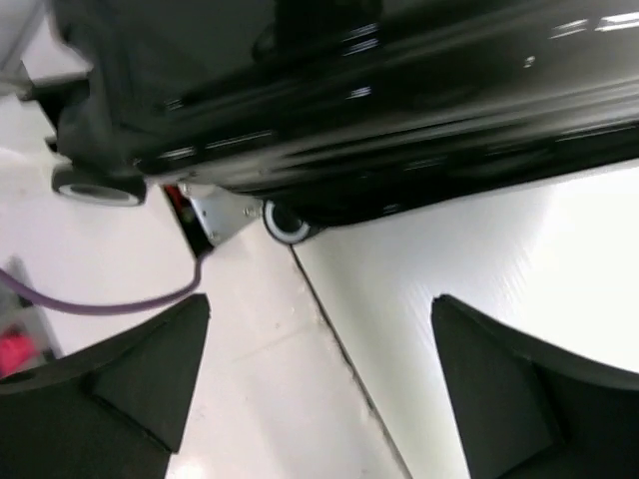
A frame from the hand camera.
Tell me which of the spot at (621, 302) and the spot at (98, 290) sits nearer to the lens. spot at (621, 302)
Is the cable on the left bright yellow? No, the cable is purple.
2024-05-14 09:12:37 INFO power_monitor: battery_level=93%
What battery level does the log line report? 93%
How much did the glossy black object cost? Can't tell from the photo
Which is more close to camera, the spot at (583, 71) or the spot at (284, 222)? spot at (583, 71)
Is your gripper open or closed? Open
